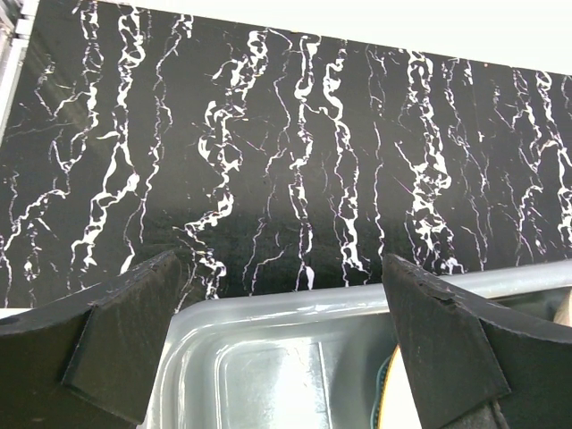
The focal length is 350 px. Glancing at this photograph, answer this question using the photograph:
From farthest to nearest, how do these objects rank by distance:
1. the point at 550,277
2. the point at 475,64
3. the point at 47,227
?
the point at 475,64 > the point at 47,227 > the point at 550,277

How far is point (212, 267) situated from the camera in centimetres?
37.9

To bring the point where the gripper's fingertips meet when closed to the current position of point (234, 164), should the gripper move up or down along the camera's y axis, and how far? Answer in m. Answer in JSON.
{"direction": "up", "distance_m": 0.083}

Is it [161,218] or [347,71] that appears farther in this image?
[347,71]

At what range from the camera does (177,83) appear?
43.1 centimetres

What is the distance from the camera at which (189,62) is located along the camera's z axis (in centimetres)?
44.2

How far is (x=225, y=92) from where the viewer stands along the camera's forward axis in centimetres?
43.9

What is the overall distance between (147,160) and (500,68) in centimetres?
53.4

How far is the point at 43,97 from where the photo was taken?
1.299ft

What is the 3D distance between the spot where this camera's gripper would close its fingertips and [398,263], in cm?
4.7

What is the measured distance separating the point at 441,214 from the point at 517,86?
26.5 cm

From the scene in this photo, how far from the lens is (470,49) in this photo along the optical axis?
51.3cm

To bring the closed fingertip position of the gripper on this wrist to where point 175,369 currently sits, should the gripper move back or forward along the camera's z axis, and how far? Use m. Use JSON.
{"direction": "forward", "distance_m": 0.064}

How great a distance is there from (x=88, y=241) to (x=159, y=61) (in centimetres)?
23.8

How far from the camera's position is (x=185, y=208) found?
15.40 inches

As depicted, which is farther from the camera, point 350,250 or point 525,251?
point 525,251

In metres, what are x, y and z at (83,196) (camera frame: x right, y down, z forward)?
(-0.221, -0.023, 0.375)

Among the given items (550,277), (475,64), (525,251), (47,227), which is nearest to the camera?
(550,277)

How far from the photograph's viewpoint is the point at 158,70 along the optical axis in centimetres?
43.1

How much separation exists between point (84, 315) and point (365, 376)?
13.98 inches

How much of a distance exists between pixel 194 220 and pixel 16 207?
0.18 m

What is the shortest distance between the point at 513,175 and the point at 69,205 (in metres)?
0.56

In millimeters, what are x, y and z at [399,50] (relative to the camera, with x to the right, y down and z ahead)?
(166, -246, 508)

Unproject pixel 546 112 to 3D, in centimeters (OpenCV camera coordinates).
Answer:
(39.5, -16.1, 52.6)

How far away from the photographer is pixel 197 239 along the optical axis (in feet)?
1.26

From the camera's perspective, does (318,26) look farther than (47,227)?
Yes

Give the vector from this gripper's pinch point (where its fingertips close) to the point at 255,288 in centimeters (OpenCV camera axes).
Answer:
(-3.3, 5.8, 23.2)
